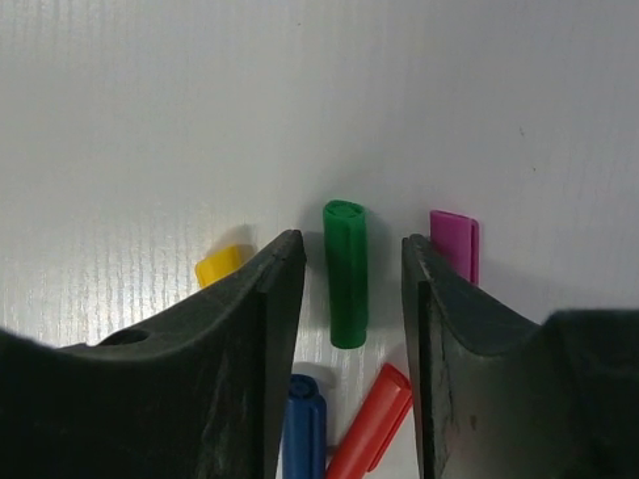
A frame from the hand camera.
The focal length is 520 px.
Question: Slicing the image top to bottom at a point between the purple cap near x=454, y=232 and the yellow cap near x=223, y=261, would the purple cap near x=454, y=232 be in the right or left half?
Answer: Right

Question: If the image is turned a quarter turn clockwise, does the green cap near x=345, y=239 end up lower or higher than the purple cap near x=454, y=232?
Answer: Higher

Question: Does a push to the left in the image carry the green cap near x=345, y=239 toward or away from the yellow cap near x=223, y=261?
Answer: Toward

